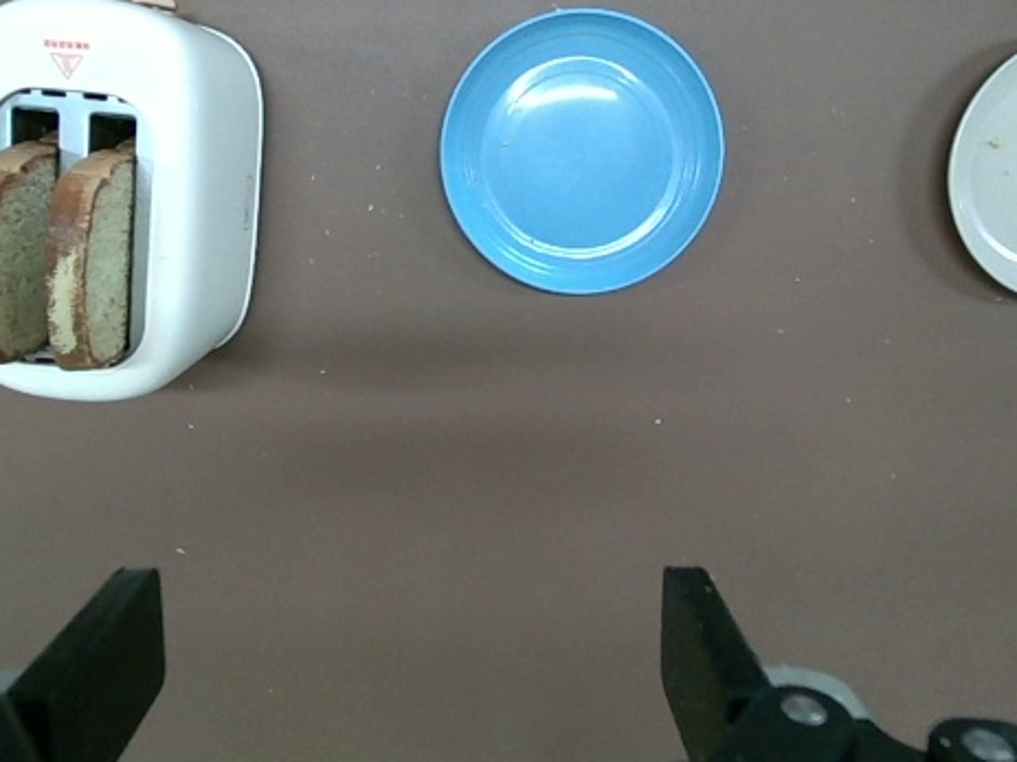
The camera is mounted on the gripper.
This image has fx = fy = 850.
Planning a pinch grasp on the blue plate: how wide is it?
[1] 378 mm [2] 724 mm [3] 198 mm
Answer: [3]
What's the distance to the blue plate from the camera position?
[1] 609 mm [2] 899 mm
Answer: [1]
